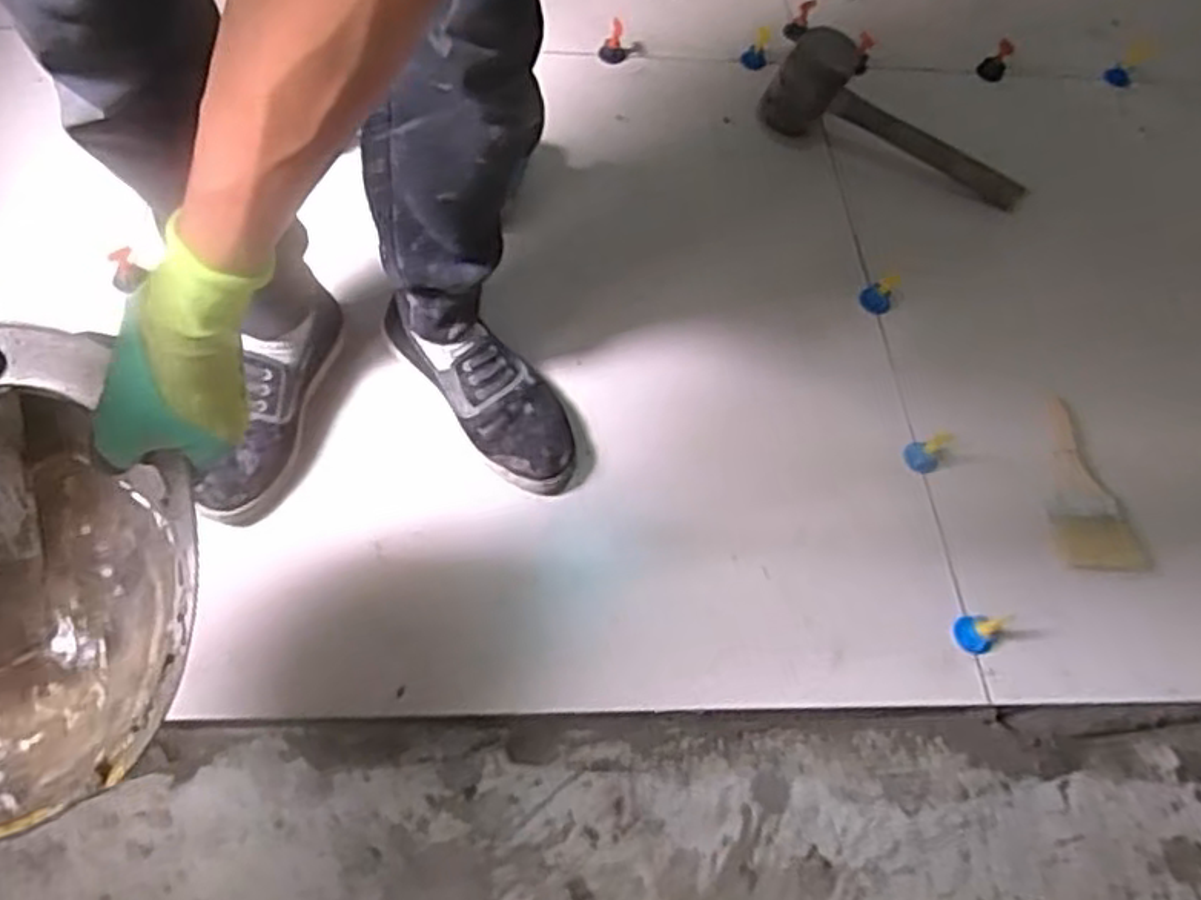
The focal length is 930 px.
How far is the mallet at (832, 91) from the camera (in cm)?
113.2
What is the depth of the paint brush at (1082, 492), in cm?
92.8
